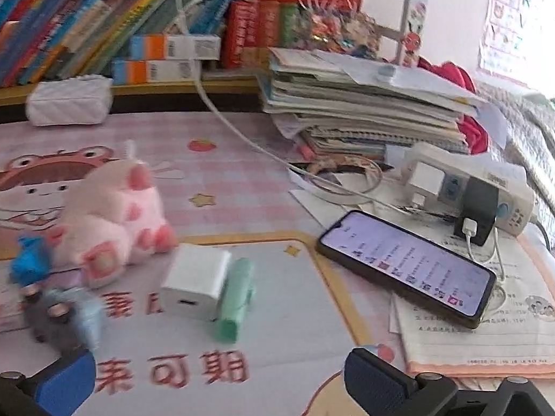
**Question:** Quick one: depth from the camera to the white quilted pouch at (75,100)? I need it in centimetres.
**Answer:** About 51.1 centimetres from the camera.

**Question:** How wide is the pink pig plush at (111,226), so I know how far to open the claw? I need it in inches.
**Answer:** Looks like 3.5 inches.

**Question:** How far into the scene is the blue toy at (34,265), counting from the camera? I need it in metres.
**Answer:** The depth is 0.264 metres.

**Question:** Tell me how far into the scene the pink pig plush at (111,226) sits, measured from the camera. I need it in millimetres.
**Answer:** The depth is 273 millimetres.

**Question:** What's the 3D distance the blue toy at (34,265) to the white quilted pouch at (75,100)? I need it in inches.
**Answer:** Approximately 13.5 inches.

